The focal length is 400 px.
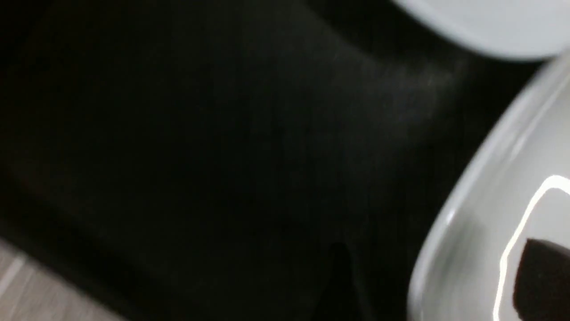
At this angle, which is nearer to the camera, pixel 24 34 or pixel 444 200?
pixel 24 34

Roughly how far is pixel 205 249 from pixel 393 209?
0.07 metres

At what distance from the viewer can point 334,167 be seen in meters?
0.14

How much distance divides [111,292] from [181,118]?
6.8 cm

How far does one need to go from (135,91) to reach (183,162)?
2.8 centimetres

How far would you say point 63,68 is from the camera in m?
0.13

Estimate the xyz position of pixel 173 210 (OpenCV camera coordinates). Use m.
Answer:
(-0.042, 0.015, 0.142)

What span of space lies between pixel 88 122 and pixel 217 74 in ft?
0.15

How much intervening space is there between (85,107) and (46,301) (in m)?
0.07

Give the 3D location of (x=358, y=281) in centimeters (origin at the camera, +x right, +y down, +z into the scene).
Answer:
(2.5, 4.3, 15.4)

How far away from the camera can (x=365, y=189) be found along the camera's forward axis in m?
0.15

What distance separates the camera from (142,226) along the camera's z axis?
0.465ft

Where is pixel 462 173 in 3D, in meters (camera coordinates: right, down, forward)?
(0.062, 0.002, 0.150)

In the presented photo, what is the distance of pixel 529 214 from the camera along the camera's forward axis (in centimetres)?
14.9

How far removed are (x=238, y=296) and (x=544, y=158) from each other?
0.404ft

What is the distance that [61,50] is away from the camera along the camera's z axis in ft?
0.42

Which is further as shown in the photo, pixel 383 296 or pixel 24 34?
pixel 383 296

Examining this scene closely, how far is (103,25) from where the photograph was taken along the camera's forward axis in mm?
127

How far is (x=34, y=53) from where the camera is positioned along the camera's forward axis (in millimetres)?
127

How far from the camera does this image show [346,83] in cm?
13.9
